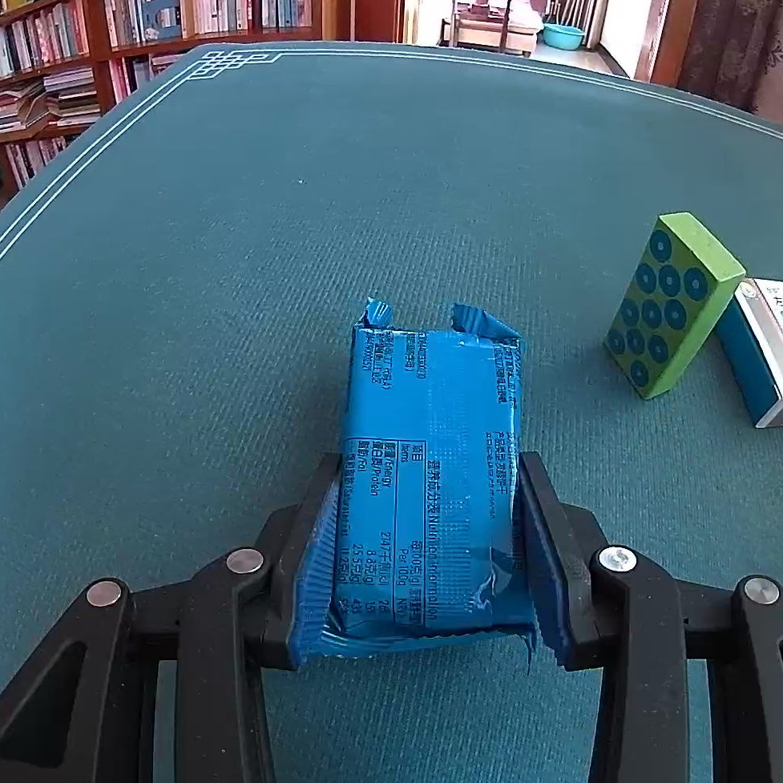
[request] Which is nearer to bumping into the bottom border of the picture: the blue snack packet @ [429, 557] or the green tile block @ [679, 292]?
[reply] The blue snack packet
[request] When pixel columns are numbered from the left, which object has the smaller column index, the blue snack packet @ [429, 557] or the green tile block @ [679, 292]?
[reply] The blue snack packet
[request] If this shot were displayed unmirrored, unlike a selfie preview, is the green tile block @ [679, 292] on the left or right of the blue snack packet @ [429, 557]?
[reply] Right
